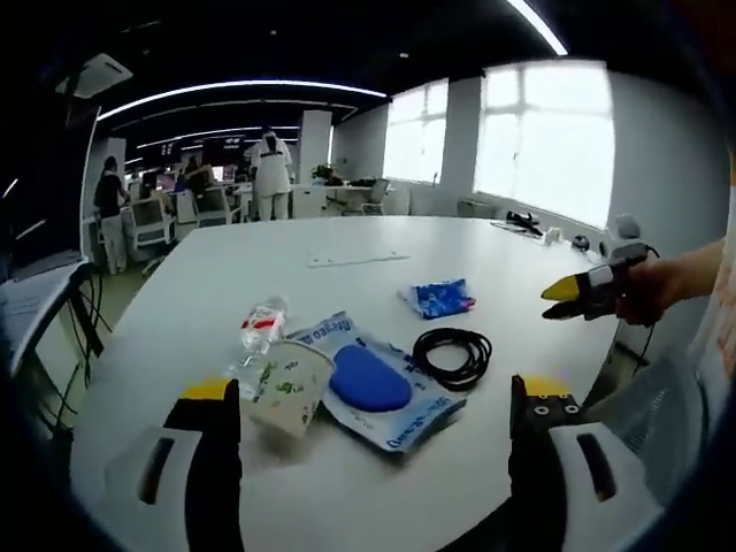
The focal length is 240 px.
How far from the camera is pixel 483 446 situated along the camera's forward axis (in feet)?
0.588

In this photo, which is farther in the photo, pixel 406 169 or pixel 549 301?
pixel 406 169

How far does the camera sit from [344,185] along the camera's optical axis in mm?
3617

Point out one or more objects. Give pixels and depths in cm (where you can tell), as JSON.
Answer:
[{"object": "tipped paper cup", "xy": [288, 388], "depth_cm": 17.7}, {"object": "small blue packet", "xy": [441, 298], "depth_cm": 44.9}, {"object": "white table", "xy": [483, 247], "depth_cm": 86.9}, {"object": "coiled black cable", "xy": [452, 354]}, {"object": "clear plastic bottle", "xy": [261, 326]}, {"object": "thin white strip", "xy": [355, 259], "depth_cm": 63.9}]

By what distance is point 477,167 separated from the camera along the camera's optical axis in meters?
2.716

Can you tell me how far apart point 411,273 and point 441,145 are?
3.424 m

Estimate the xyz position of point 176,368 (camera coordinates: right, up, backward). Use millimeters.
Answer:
(-266, -128, -223)

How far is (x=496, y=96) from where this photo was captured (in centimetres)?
215.1

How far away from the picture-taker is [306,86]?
3.764 metres

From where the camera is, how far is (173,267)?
49.9 centimetres

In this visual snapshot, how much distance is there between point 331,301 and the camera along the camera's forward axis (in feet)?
1.411

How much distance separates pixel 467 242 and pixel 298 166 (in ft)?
18.139

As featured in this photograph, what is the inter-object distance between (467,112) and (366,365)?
3519 mm

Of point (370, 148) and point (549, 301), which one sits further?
point (370, 148)

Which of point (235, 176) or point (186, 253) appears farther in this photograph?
point (235, 176)

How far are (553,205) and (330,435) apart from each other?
8.793 ft

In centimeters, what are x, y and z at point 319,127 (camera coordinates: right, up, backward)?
(-141.1, 367.9, -519.9)

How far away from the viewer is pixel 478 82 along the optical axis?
2258 millimetres
